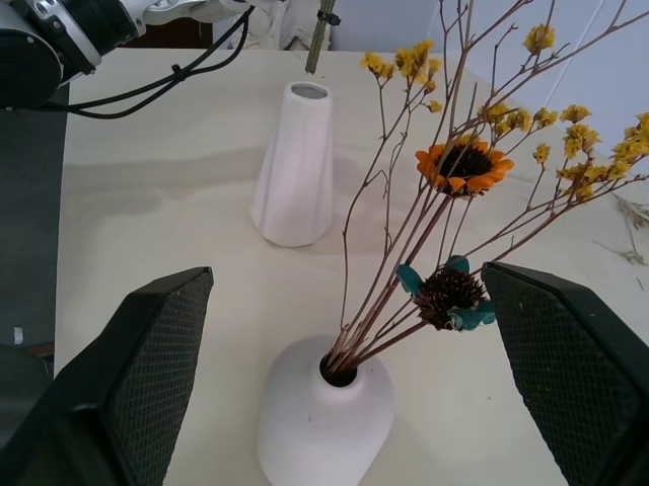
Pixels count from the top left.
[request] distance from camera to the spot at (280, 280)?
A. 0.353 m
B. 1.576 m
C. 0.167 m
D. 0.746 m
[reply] A
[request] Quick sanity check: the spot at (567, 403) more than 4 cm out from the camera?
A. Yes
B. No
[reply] A
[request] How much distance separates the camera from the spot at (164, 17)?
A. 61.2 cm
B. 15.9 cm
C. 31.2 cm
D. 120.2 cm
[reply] C
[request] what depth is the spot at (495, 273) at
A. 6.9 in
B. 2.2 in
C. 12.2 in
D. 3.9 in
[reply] D
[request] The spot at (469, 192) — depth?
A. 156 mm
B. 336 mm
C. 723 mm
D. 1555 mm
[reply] A
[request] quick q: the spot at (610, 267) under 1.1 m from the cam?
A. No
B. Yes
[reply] B
